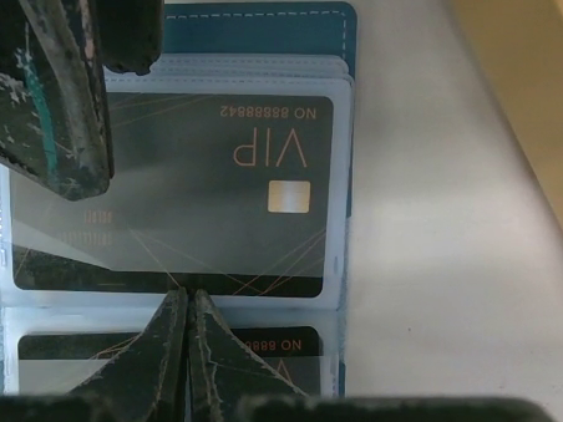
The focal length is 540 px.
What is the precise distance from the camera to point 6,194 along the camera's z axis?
137 mm

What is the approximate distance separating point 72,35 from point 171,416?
5.2 centimetres

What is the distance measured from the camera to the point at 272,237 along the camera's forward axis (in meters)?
0.146

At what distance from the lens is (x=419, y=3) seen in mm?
160

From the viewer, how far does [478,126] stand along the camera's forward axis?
6.49 inches

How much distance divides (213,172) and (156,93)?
26 millimetres

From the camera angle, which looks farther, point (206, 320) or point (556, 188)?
point (556, 188)

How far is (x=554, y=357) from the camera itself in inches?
6.80

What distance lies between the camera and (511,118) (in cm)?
15.5

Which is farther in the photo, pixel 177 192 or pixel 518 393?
pixel 518 393

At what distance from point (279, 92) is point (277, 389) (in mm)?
87

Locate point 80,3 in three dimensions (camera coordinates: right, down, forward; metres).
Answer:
(-0.026, -0.027, 0.067)

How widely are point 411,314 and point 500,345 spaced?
1.11 inches

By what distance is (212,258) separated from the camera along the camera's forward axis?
0.474 feet

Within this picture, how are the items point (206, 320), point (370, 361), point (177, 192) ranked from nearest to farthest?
point (206, 320) → point (177, 192) → point (370, 361)

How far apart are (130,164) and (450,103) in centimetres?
9.2

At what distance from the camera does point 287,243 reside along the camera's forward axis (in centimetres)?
14.7

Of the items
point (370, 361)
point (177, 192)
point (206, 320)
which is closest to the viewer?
point (206, 320)

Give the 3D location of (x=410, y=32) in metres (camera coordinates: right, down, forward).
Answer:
(0.035, -0.049, 0.160)

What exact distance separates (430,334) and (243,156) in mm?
78

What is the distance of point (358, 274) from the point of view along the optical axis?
163 millimetres

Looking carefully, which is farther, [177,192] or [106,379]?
[177,192]

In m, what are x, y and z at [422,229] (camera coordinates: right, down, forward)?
(0.040, 0.006, 0.164)
